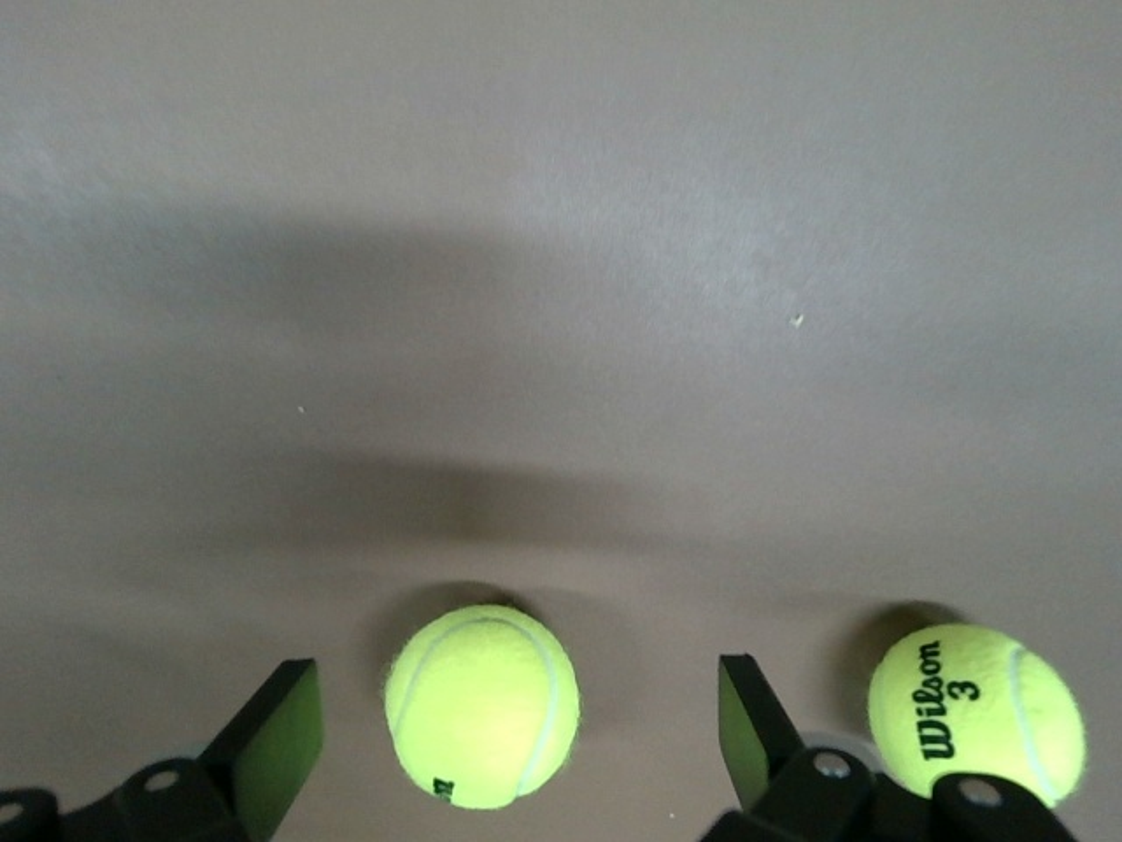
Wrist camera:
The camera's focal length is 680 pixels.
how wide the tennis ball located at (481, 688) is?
Maybe 6.3 cm.

